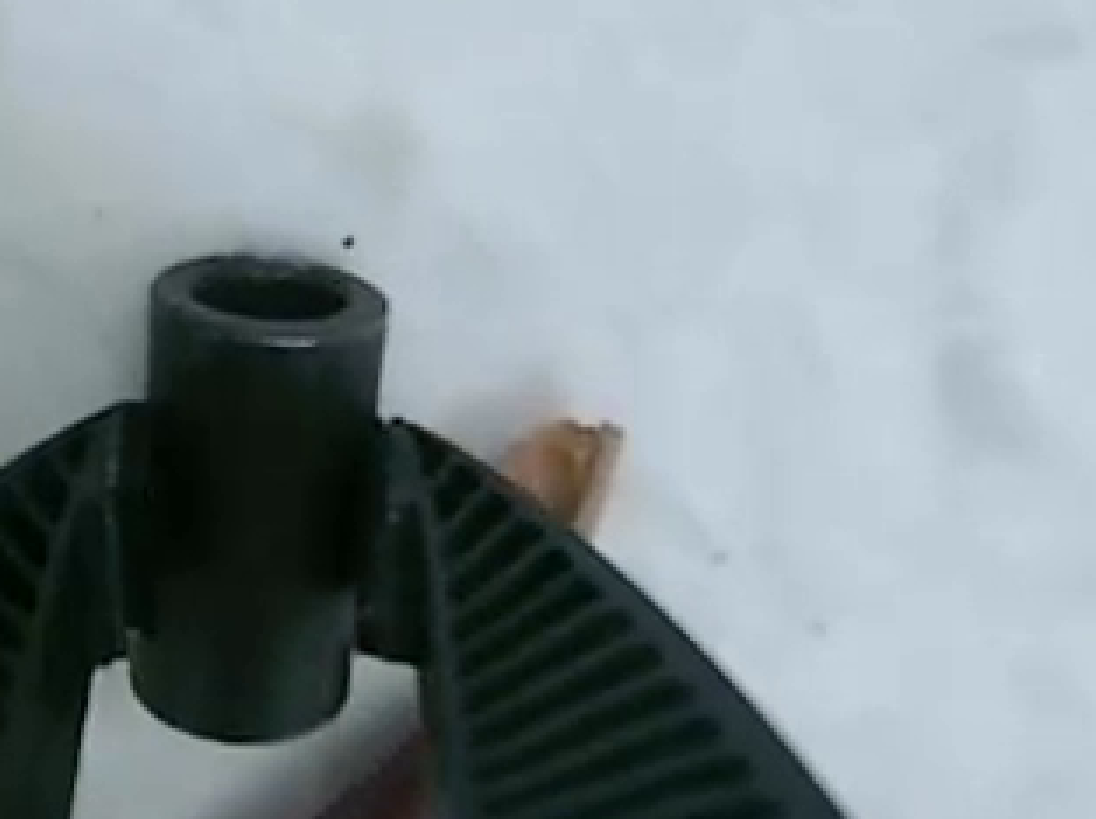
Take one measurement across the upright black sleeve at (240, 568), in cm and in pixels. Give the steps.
Actual size ≈ 4.2 cm
Endpoints: (219, 738), (281, 259)
Apparent size = √((281 − 219)² + (738 − 259)²) = 483 px
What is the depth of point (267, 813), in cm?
15.7
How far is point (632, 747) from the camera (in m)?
0.094
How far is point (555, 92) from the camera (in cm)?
14.6
